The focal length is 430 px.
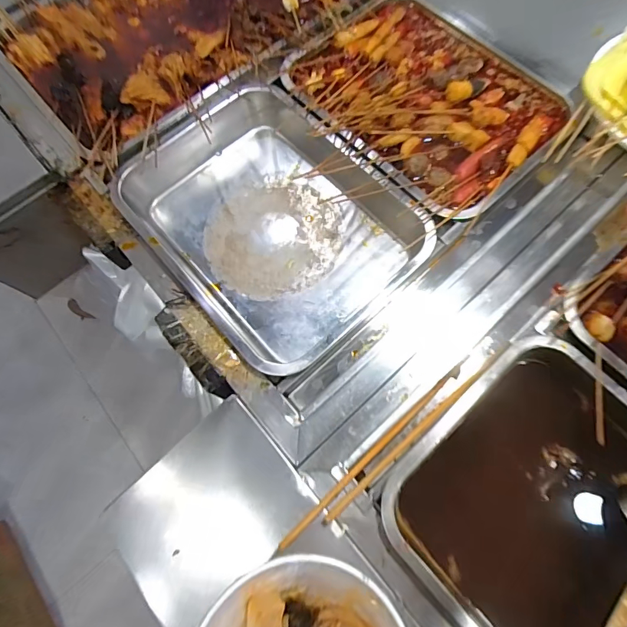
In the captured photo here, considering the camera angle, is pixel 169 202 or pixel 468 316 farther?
pixel 169 202

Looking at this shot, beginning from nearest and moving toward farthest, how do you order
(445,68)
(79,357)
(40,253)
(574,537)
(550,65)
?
(574,537), (445,68), (40,253), (550,65), (79,357)

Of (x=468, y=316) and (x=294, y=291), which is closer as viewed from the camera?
(x=468, y=316)

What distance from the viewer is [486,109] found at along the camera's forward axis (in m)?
0.593

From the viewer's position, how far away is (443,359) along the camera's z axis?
19.90 inches

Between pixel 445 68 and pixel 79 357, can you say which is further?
pixel 79 357

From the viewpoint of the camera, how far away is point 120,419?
4.489 feet

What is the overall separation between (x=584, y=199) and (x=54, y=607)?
1482 millimetres

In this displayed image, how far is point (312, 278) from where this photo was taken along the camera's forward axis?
0.606m

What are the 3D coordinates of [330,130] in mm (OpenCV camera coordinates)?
(24, -264, 596)

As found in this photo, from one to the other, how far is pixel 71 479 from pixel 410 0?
1.479 meters

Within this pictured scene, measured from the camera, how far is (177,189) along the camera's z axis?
681 mm

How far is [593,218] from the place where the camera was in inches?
20.94

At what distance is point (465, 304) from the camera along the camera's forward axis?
0.536 m

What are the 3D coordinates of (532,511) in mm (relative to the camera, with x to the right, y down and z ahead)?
(257, 230, 500)

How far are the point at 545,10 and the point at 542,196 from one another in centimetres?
77.4

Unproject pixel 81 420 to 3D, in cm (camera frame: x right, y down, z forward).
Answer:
(-71.9, 33.0, 140.2)

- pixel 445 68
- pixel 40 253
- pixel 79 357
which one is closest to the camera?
pixel 445 68

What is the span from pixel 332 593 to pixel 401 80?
66.1cm

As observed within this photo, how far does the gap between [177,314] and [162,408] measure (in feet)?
3.190

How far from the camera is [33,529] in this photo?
49.54 inches

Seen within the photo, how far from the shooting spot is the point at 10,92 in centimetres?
69.0

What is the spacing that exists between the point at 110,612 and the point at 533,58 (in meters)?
1.841
